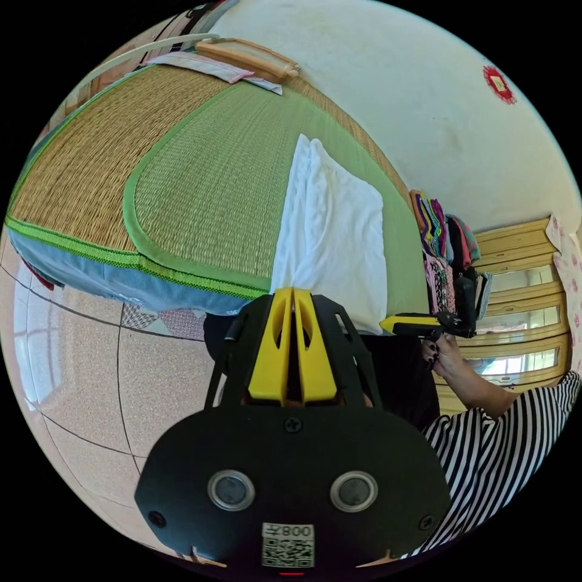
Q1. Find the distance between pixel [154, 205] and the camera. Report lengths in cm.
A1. Around 15.7 centimeters.

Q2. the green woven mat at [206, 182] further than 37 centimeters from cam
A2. No.

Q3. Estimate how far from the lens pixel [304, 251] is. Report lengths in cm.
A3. Around 28.9 centimeters.

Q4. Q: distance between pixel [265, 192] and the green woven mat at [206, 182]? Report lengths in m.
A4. Around 0.108 meters.

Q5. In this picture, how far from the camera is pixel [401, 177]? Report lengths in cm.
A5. Around 108.8 centimeters.

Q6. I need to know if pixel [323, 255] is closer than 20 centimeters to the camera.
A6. No.

